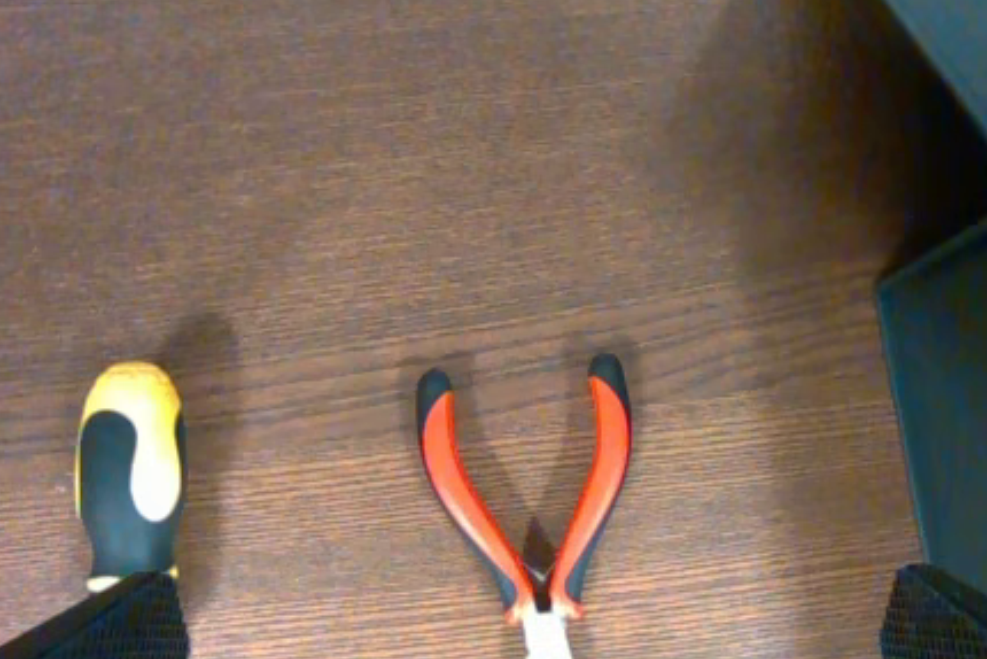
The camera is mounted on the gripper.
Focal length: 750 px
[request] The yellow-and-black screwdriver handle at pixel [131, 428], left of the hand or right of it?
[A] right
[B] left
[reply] [B]
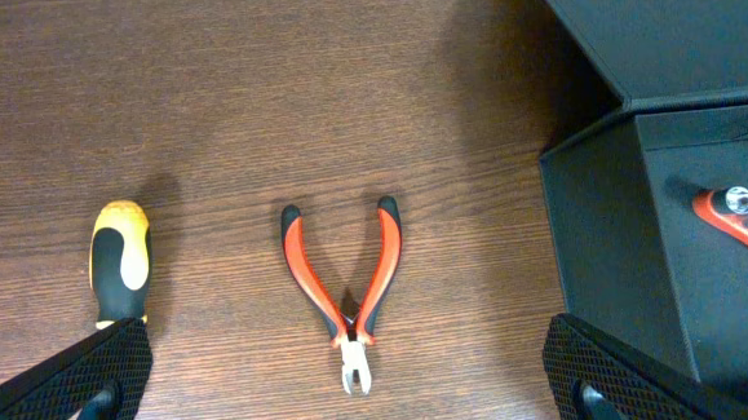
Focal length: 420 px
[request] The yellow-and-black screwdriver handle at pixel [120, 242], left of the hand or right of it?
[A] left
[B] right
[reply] [A]
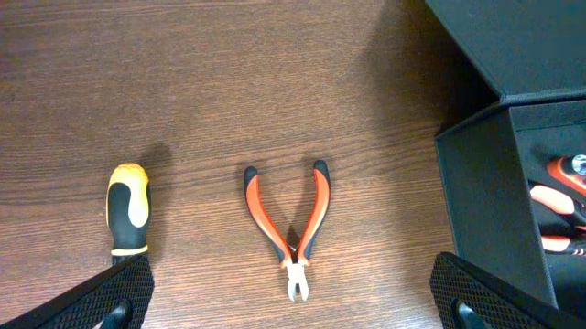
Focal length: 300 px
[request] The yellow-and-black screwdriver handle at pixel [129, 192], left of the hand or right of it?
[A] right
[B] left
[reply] [B]
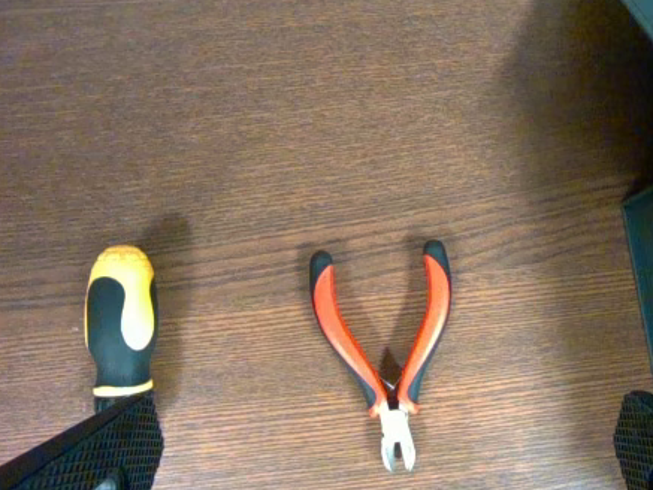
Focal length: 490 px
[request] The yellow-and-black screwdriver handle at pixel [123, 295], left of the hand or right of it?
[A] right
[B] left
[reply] [B]
